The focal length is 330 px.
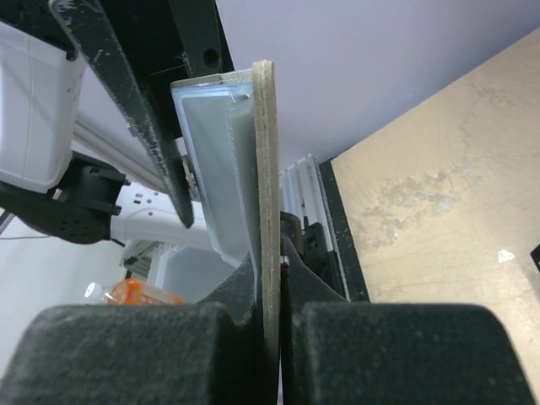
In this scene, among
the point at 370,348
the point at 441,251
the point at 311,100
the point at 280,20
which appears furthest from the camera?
the point at 311,100

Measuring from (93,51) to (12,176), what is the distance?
25.7 cm

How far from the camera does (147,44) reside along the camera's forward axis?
0.167 metres

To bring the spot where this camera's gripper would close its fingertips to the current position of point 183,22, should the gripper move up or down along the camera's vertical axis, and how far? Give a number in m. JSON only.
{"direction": "up", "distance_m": 0.106}

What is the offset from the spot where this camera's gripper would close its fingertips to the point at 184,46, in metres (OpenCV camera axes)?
(-0.044, -0.096, 0.014)

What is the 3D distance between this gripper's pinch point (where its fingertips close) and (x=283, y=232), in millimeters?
330

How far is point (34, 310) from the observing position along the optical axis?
2.273 metres

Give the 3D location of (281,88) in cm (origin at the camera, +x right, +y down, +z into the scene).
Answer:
(1.1, -22.6, 63.0)

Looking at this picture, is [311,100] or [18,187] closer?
[18,187]

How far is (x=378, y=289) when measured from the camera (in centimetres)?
48.1

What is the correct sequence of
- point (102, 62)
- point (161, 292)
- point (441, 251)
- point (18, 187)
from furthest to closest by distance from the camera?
point (161, 292) → point (441, 251) → point (18, 187) → point (102, 62)

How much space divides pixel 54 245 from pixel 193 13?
9.690ft

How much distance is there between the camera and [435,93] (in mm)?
639

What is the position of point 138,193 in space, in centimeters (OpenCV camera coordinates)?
(-17.4, -1.7, 42.0)

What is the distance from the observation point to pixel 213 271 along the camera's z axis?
771mm

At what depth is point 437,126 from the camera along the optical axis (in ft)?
1.853

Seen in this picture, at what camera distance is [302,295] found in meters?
0.082

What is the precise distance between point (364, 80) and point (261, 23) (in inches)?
8.48

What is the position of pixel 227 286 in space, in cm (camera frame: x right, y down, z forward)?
(-1.3, 2.1, 8.9)

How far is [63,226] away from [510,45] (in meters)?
0.733

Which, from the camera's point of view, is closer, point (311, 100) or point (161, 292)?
point (311, 100)

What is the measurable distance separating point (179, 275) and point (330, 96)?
57.9cm

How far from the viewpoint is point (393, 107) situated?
0.663 m

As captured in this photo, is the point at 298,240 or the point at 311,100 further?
the point at 311,100

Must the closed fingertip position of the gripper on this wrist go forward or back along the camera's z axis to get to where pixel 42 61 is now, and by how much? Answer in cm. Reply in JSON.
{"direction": "forward", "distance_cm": 10.2}

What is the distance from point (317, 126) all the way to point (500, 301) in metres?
0.457

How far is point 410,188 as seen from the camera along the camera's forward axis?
21.10 inches
